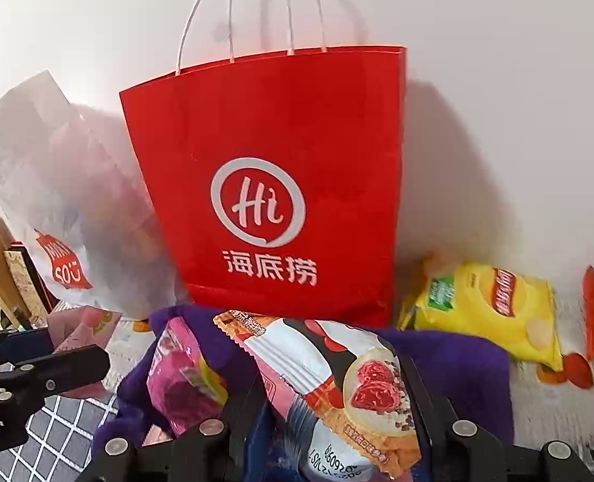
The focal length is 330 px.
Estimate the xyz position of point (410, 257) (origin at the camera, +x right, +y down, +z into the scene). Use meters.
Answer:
(0.137, 0.019, 0.379)

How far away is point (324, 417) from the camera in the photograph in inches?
2.79

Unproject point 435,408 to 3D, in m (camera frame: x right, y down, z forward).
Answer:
(0.036, 0.043, 0.071)

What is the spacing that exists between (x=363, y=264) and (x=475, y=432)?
0.204 m

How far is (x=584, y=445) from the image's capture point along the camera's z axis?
16.2cm

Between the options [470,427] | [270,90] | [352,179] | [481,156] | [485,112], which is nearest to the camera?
[470,427]

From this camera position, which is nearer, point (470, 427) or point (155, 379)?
point (470, 427)

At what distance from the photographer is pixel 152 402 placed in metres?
0.234

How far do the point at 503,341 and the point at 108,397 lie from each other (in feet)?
1.365

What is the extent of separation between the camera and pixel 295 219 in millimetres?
261

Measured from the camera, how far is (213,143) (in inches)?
9.49

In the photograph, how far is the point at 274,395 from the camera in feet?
0.280

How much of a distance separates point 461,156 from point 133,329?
0.435 m

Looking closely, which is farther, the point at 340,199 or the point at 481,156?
the point at 481,156

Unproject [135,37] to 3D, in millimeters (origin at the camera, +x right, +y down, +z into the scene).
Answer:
(-199, -247, 299)

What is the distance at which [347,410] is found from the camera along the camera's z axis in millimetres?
71

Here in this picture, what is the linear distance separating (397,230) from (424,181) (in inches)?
2.69

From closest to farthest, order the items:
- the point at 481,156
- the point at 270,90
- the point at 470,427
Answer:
the point at 470,427 < the point at 270,90 < the point at 481,156

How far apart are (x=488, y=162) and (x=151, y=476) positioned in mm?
363

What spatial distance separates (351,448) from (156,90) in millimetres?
264

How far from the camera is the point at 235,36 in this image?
28.7 cm

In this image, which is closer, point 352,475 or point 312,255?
point 352,475

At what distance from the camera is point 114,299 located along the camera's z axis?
0.348 meters
